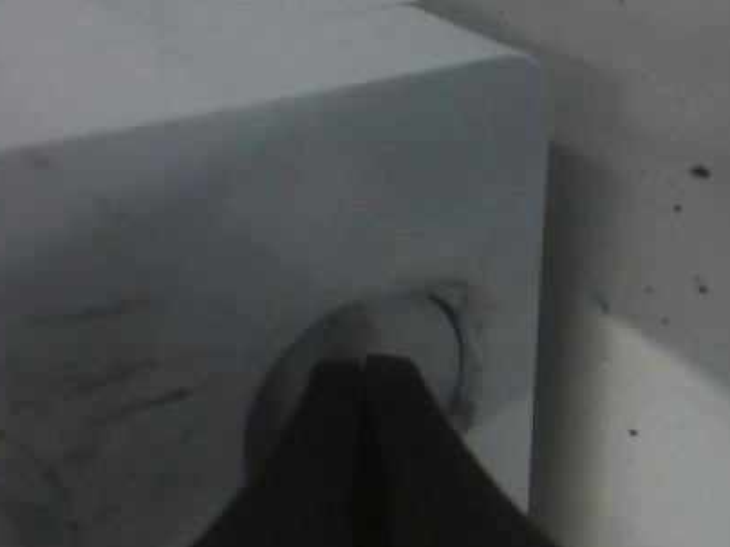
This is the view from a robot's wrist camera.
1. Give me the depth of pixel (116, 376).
0.103 m.
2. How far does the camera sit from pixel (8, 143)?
0.090 m.
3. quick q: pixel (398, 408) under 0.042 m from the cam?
No.
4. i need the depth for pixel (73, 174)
0.093 m.
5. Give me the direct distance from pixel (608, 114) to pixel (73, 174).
0.081 m.
